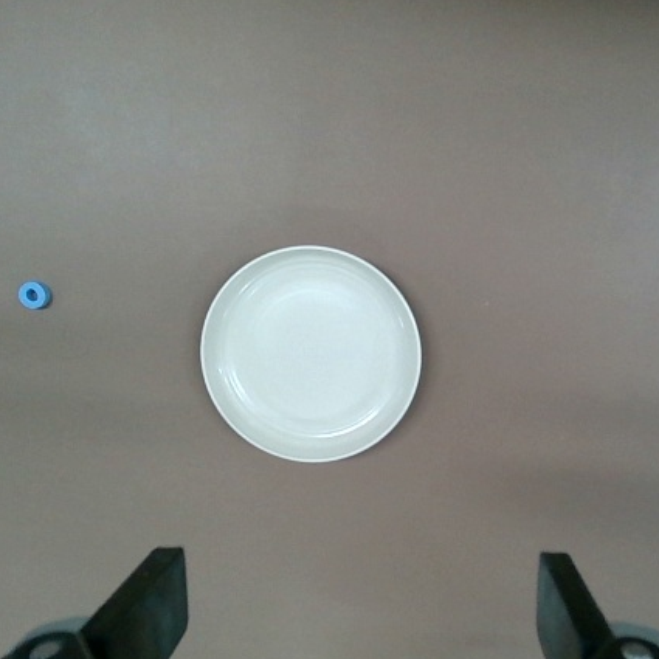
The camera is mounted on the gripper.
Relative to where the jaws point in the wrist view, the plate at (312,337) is 0.02 meters up.
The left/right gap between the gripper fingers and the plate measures 0.07 meters to the left.
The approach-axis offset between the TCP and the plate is 0.40 meters.
